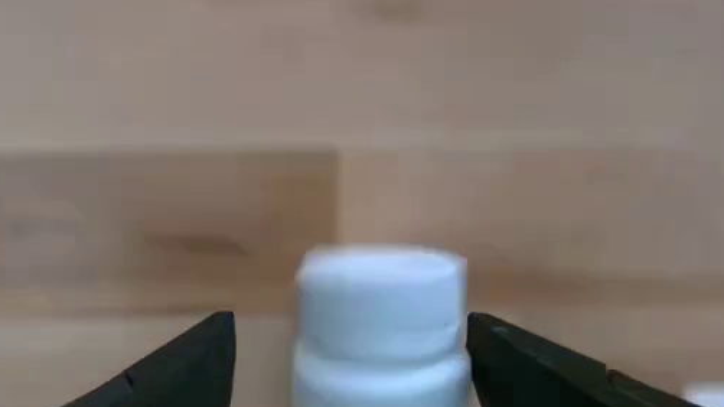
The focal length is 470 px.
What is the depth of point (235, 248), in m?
0.13
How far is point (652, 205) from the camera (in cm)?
12.5
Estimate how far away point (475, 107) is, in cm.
12.1
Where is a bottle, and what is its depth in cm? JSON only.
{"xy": [381, 361], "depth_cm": 10.0}
